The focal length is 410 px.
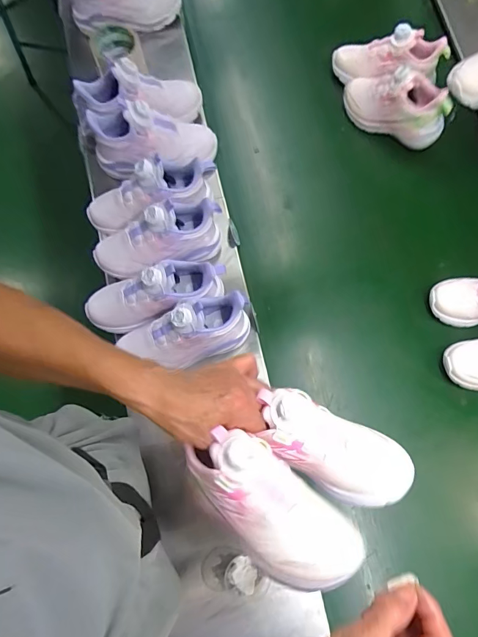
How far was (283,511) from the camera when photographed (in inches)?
13.43

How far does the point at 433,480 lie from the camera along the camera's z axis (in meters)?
0.663

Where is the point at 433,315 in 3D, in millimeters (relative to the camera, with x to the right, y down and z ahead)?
(375, 3, 750)

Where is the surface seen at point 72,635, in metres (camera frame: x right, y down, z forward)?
(-0.123, 0.238, 0.279)

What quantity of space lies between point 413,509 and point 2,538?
0.648 m

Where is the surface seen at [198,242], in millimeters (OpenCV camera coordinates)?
(-61, -115, 731)

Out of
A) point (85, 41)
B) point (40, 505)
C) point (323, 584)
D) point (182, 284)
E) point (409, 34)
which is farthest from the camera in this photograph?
point (85, 41)

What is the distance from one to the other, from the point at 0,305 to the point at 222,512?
26.9cm

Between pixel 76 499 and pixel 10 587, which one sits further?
pixel 76 499

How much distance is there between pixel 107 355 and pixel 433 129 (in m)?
0.781

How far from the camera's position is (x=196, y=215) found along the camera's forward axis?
2.463ft

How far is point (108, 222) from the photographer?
78.0 cm

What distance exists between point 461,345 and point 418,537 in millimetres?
350

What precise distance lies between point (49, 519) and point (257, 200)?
734 mm

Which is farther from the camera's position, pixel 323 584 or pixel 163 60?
pixel 163 60

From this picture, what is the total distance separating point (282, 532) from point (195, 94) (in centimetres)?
83.6

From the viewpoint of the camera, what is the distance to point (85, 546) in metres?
0.310

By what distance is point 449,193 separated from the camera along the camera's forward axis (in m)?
0.852

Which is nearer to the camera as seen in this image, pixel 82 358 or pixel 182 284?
pixel 82 358

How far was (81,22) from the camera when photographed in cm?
98.2

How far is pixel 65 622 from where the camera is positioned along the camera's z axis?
0.275m

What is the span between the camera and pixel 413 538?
2.071 ft

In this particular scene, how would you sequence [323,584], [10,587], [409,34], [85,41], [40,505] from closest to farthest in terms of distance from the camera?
1. [10,587]
2. [40,505]
3. [323,584]
4. [409,34]
5. [85,41]
